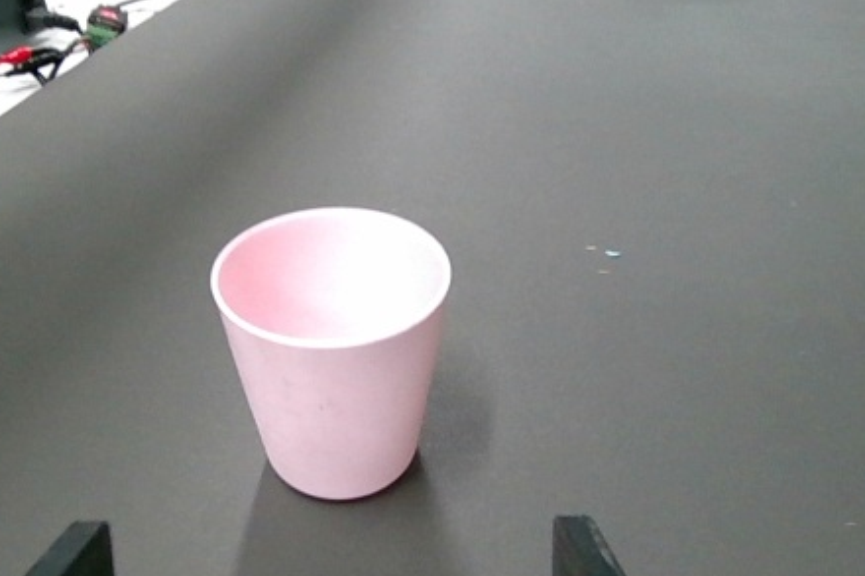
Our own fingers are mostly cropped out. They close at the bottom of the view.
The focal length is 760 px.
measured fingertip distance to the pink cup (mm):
129
